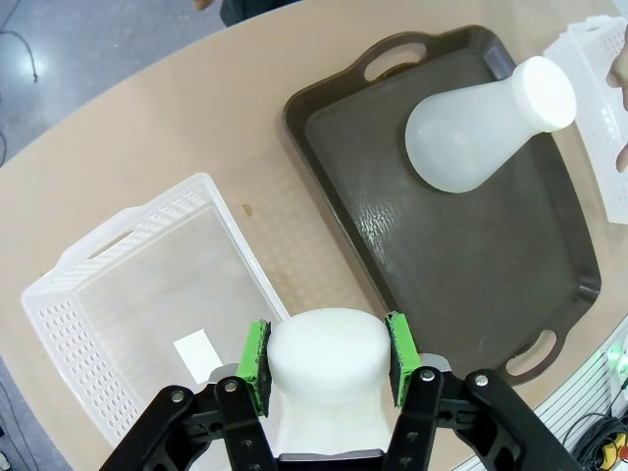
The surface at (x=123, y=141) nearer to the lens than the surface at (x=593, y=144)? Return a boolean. True
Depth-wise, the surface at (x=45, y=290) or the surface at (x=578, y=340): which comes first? It's the surface at (x=45, y=290).
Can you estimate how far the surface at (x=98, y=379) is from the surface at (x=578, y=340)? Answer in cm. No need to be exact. Around 60 cm, point to point.
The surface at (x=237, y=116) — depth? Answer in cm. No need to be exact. The camera is 33 cm from the surface at (x=237, y=116).
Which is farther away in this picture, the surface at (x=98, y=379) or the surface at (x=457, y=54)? The surface at (x=457, y=54), by depth.
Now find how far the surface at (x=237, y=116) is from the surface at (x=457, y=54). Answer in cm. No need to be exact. Somewhere around 26 cm.
